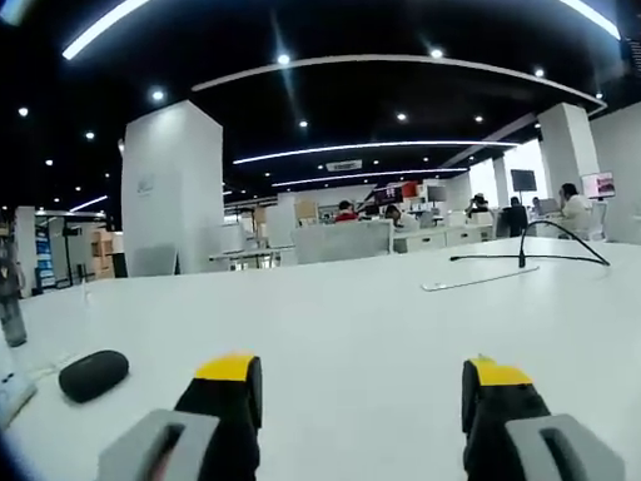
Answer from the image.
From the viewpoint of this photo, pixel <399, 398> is 18cm away.
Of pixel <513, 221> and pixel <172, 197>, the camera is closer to pixel <513, 221>.
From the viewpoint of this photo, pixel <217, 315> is 48cm away.
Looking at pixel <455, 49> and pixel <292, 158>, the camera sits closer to pixel <455, 49>.
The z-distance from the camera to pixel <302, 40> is 217cm.
